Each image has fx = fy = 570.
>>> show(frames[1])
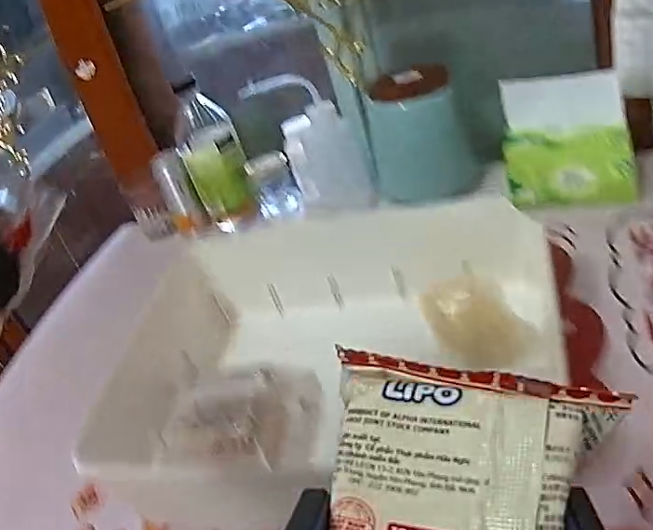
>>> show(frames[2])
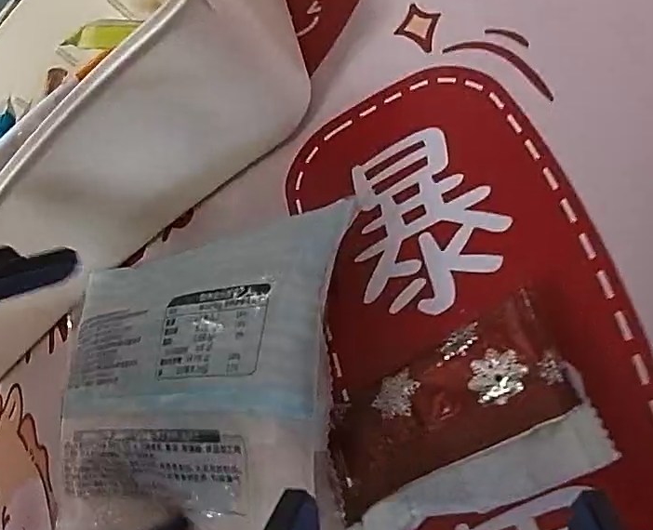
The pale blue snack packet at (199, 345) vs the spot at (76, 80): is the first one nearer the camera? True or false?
true
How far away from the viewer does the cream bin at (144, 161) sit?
8.7 in
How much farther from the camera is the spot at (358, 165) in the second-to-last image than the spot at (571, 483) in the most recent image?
20.0 in
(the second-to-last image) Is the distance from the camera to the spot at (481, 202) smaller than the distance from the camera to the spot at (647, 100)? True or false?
true
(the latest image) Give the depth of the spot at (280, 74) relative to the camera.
8.5 in
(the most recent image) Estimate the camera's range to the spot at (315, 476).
6.1 in
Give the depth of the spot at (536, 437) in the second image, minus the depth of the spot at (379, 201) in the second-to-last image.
-21.0 in
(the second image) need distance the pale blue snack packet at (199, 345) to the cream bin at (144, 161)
3.4 in
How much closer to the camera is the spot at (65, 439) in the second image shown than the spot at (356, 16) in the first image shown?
16.5 in
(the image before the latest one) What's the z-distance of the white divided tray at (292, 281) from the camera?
20.2 in
